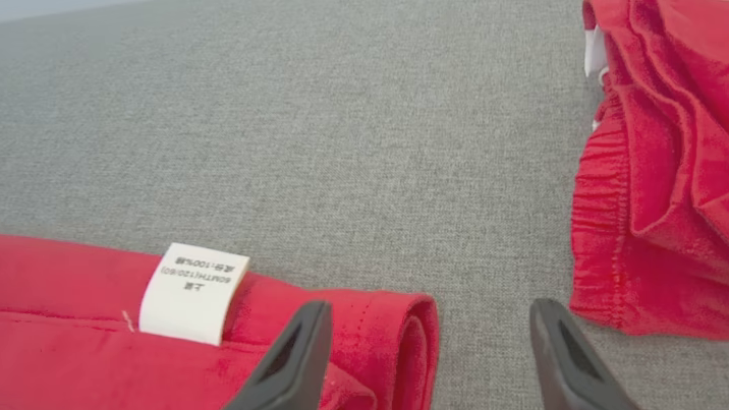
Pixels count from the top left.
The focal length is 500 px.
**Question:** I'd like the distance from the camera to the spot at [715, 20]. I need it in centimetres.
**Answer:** 15.4

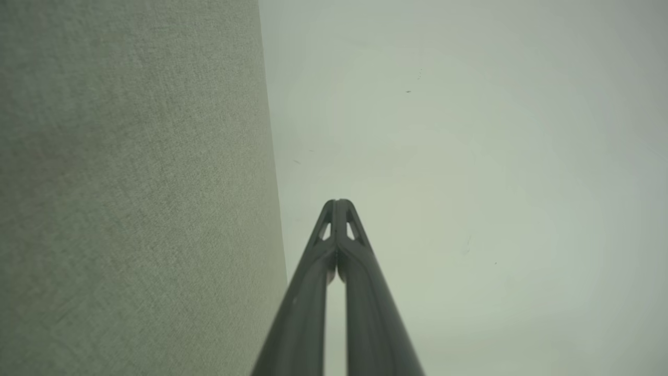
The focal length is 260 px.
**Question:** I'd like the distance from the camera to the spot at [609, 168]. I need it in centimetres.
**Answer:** 51.2

